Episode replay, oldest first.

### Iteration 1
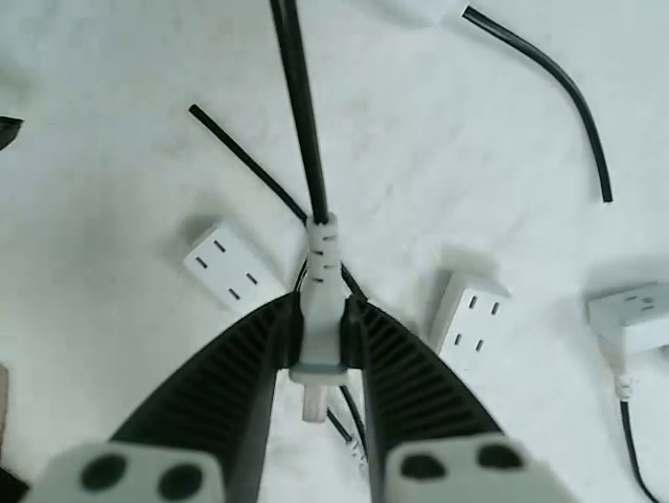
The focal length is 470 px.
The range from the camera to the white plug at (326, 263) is 12.4 cm.

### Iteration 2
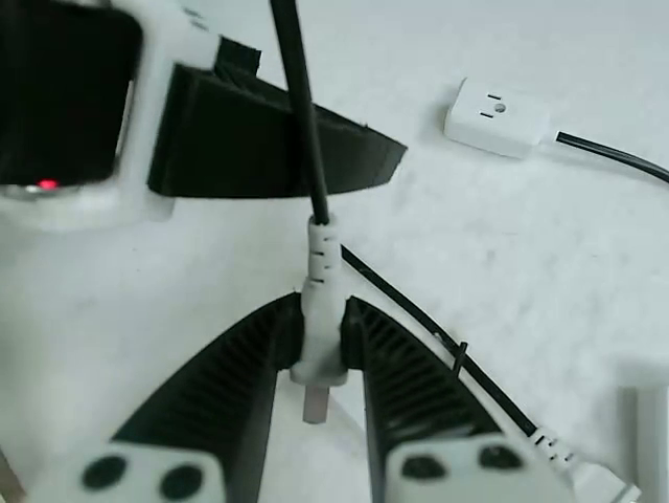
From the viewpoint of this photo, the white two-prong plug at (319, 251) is 12.0 cm away.
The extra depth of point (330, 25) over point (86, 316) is 8.2 cm.
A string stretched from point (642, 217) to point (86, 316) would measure 29.1 cm.
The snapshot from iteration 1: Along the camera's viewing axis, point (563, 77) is 24.1 cm out.
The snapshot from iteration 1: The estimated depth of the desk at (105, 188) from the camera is 24.2 cm.
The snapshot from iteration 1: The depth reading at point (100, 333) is 25.8 cm.
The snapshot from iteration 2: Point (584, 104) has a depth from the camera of 27.9 cm.
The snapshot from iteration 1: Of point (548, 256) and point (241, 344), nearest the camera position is point (241, 344).
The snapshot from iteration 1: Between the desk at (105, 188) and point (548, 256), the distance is 23.8 cm.
